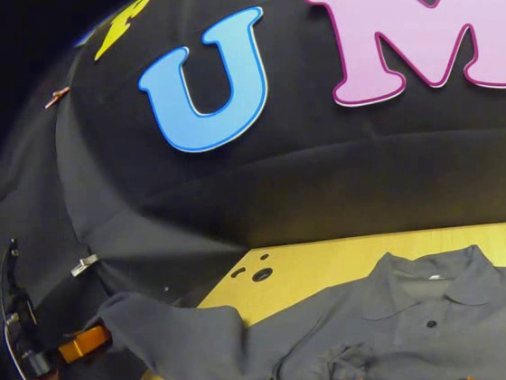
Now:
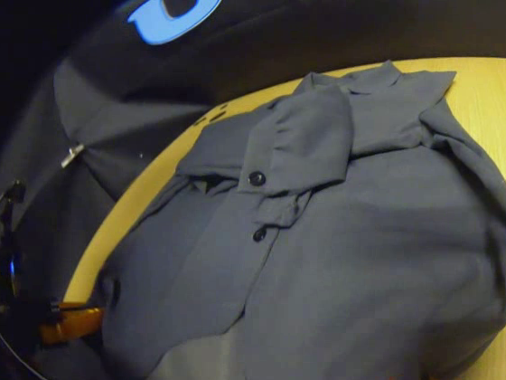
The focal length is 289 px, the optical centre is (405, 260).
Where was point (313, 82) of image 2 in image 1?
[395, 270]
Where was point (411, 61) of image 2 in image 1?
[485, 227]
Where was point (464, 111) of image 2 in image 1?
out of view
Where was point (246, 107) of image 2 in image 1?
[301, 271]
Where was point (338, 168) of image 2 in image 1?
out of view
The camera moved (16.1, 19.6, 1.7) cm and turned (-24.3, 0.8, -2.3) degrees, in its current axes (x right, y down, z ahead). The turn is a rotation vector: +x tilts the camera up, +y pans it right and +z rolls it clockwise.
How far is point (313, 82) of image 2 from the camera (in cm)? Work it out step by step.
Match in image 1: (395, 270)
Lens distortion: too large to triangulate
Depth ≈ 46.0 cm
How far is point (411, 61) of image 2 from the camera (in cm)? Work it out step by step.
Match in image 1: (485, 227)
Lens distortion: too large to triangulate
Depth ≈ 50.0 cm
